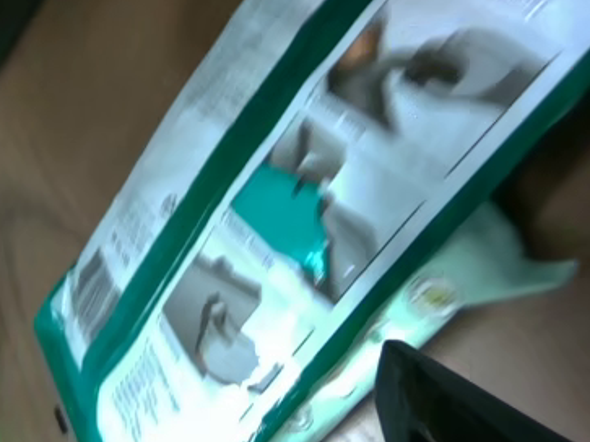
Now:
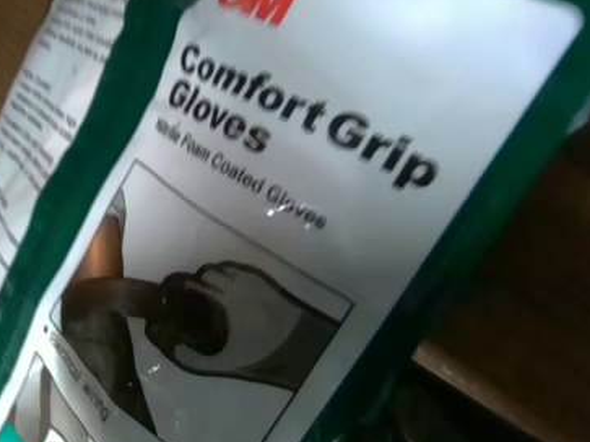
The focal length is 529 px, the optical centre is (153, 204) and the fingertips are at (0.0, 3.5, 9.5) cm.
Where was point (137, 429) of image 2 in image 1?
[388, 135]
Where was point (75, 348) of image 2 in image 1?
[340, 97]
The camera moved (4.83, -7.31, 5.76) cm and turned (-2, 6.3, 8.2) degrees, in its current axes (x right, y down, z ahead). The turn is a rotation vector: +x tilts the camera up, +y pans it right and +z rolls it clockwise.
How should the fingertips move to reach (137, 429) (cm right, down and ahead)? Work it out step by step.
Same point in image 1: (388, 135)
Lens distortion: small
Without the rotation = (388, 135) rotated by (2, -6.3, -8.2) degrees = (310, 92)
Disparity in y = 92 - 429 = -337 px
Pixels from centre = 92 - 204 = -112 px
Depth = (focal length * move down - pixels from centre * move ahead) / disparity = (529 * (-7.31) - (-112) * 5.76) / (-337) = (-3866.99 - (-645.12)) / (-337) = -3221.87 / (-337) = 9.6 cm
Right of the camera = (x - centre x) * depth / focal length = (137 - 153) * 9.6 / 529 = -0.3 cm
Down from the camera = (y - centre y) * depth / focal length = (429 - 204) * 9.6 / 529 = 4.1 cm
Offset = (right, down, depth) - fingertips = (-0.3, 4.1, 9.6) - (0.0, 3.5, 9.5) = (-0.3, 0.6, 0.1) cm
Between the fingers? yes
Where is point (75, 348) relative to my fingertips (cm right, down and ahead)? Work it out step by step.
Same point in image 1: (340, 97)
Lens distortion: small
Without the rotation = (340, 97) rotated by (2, -6.3, -8.2) degrees = (260, 60)
Disparity in y = 60 - 348 = -288 px
Pixels from centre = 60 - 204 = -144 px
Depth = (focal length * move down - pixels from centre * move ahead) / disparity = (529 * (-7.31) - (-144) * 5.76) / (-288) = (-3866.99 - (-829.44)) / (-288) = -3037.55 / (-288) = 10.5 cm
Right of the camera = (x - centre x) * depth / focal length = (75 - 153) * 10.5 / 529 = -1.5 cm
Down from the camera = (y - centre y) * depth / focal length = (348 - 204) * 10.5 / 529 = 2.9 cm
Offset = (right, down, depth) - fingertips = (-1.5, 2.9, 10.5) - (0.0, 3.5, 9.5) = (-1.5, -0.6, 1.0) cm
Between the fingers? maybe
